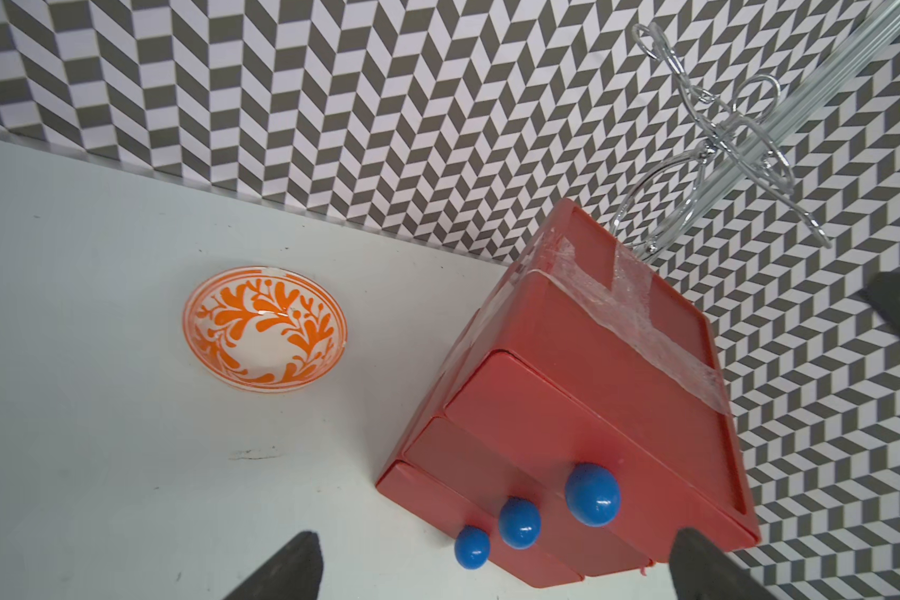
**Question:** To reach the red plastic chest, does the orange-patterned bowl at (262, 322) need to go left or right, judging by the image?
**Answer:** right

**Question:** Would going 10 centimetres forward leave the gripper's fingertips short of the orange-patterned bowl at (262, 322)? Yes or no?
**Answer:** yes

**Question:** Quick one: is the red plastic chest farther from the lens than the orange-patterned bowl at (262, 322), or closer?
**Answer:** closer

